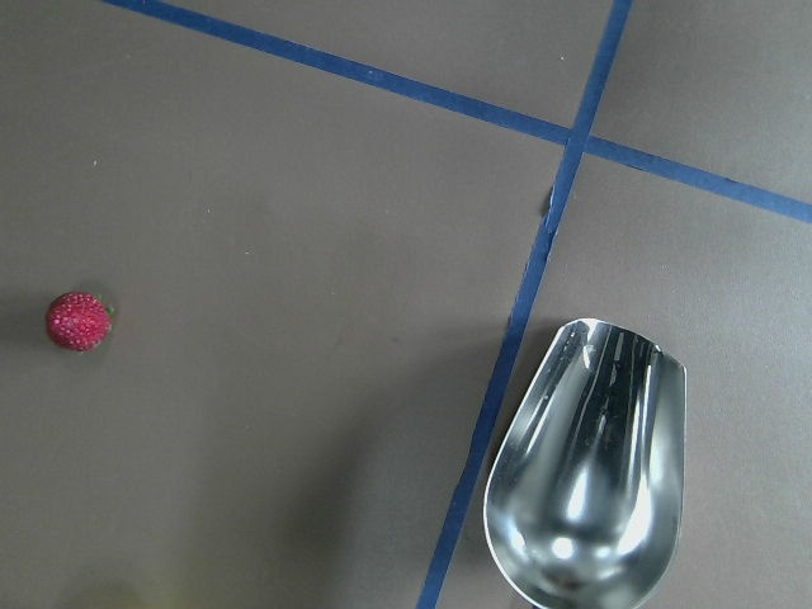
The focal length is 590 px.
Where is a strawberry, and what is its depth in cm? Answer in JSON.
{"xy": [78, 322], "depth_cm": 30.7}
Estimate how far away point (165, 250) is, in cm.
33.2
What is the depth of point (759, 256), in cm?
32.6
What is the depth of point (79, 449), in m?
0.330
